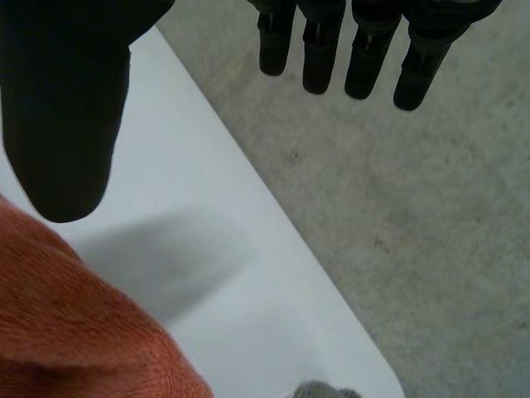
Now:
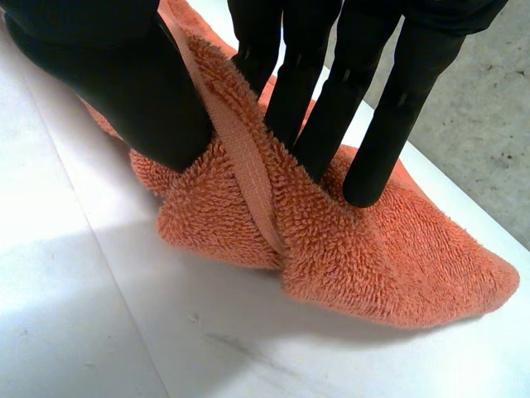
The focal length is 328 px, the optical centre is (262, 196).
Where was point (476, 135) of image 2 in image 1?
[276, 132]
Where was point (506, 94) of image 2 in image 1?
[300, 103]
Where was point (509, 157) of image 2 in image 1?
[296, 155]
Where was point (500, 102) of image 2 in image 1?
[295, 108]
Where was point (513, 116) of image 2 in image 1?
[302, 122]
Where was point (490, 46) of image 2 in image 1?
[294, 58]
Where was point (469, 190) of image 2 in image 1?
[266, 178]
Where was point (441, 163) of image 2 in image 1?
[249, 152]
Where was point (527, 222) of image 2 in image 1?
[301, 210]
